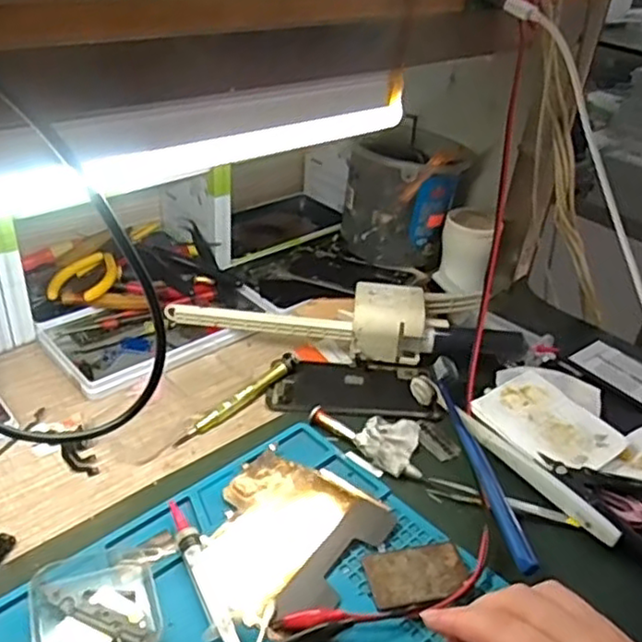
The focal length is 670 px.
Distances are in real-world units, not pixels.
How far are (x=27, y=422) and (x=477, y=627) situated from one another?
0.341 meters

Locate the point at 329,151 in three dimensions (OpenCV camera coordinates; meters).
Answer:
(0.010, -0.199, 0.785)

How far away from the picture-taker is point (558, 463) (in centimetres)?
47.2

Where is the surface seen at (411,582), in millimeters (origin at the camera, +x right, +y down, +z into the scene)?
(54, 154, 393)

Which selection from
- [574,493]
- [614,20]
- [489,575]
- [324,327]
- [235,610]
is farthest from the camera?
[614,20]

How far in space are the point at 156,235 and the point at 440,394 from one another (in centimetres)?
35.9

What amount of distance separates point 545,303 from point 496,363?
147 mm

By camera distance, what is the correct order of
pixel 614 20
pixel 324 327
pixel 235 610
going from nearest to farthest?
pixel 235 610 → pixel 324 327 → pixel 614 20

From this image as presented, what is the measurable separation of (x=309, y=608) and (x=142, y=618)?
90 mm

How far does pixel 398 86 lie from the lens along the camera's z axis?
0.420m

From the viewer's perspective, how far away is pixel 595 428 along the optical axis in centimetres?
51.0

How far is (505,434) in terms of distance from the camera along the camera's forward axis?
50.5cm

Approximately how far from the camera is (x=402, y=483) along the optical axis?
46.3 centimetres

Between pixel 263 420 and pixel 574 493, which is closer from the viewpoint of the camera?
pixel 574 493

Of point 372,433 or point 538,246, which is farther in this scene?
point 538,246

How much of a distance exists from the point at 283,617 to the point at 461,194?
497mm

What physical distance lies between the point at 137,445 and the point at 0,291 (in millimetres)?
171

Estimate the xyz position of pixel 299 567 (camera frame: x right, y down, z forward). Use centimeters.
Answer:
(-1.3, 14.6, 39.3)

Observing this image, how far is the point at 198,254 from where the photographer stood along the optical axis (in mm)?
661

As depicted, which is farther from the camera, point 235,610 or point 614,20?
point 614,20

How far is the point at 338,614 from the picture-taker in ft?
1.209

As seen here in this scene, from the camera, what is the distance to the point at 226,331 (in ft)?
1.916

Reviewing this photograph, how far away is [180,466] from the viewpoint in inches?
18.41
